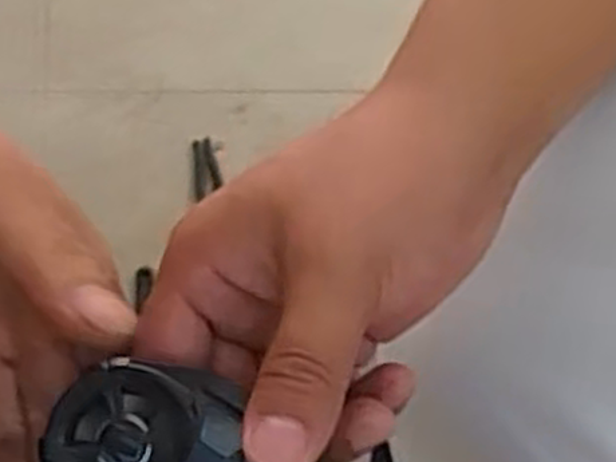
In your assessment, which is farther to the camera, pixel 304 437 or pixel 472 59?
pixel 472 59

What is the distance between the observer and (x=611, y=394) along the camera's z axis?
1.104 feet

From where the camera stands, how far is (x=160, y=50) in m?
1.52

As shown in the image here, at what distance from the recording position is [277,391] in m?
0.26

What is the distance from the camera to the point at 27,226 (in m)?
0.26

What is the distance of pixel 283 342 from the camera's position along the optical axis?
0.26 metres

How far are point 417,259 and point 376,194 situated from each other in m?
0.02

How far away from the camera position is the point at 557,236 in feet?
1.16

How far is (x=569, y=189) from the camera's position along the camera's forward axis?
13.84 inches

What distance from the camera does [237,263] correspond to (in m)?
0.29

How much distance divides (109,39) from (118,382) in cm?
131.6

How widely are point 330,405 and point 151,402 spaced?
0.168ft

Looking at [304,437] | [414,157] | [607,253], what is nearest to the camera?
[304,437]

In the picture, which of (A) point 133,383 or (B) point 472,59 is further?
(B) point 472,59

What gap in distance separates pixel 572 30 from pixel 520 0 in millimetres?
18

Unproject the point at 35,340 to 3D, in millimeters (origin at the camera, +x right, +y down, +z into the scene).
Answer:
(-87, 35, 313)

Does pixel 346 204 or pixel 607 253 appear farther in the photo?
pixel 607 253

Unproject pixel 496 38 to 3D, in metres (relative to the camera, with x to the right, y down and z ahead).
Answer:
(0.054, -0.056, 0.303)

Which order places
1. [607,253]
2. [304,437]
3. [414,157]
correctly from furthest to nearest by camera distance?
[607,253] > [414,157] > [304,437]

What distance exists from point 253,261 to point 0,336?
9.1 centimetres

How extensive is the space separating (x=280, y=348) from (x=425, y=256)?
0.157 feet

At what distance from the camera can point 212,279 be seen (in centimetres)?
29.0

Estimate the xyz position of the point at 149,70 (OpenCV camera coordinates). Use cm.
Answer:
(-24.3, -24.6, 151.7)
